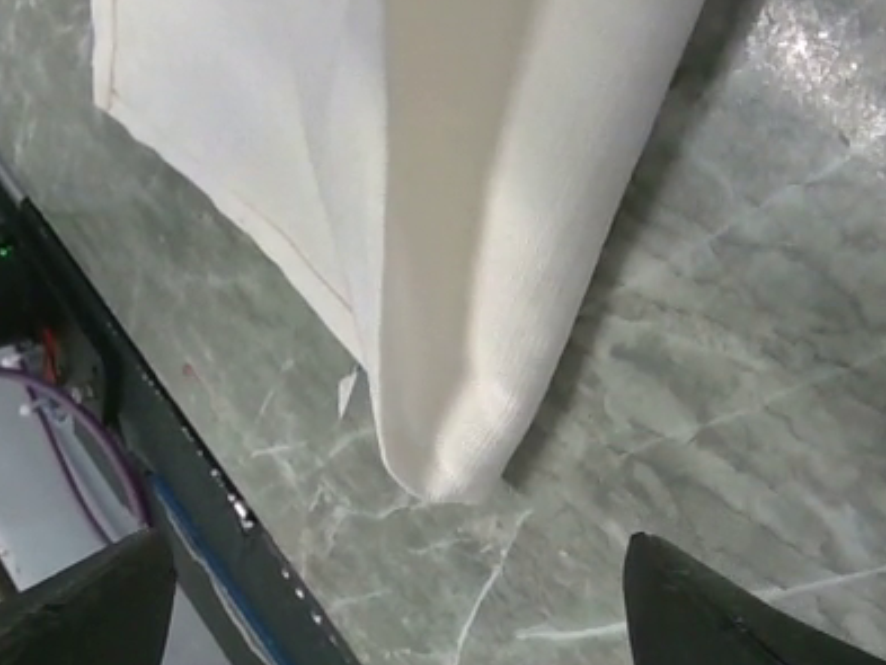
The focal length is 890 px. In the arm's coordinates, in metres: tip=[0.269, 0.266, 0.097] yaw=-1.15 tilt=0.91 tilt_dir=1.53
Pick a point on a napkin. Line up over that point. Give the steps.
Napkin: pixel (431, 136)
Where the gripper would land: (689, 407)
Error right in the image ≈ -0.060 m
Error up in the image ≈ 0.052 m
Image right, in the arm's axes = (cos(yaw), sin(yaw)) = (cos(-1.15), sin(-1.15)) = (0.408, -0.913)
Image up, in the arm's axes = (-sin(yaw), cos(yaw)) = (0.913, 0.408)
Move = error right × image right + error up × image up = -0.060 × (0.408, -0.913) + 0.052 × (0.913, 0.408) = (0.023, 0.076) m
Target = tip + move = (0.269, 0.266) + (0.023, 0.076) = (0.292, 0.342) m
Length of the move = √(0.023² + 0.076²) = 0.079 m
Lined up already (within 0.02 m)? 0.079 ≥ 0.02, so no
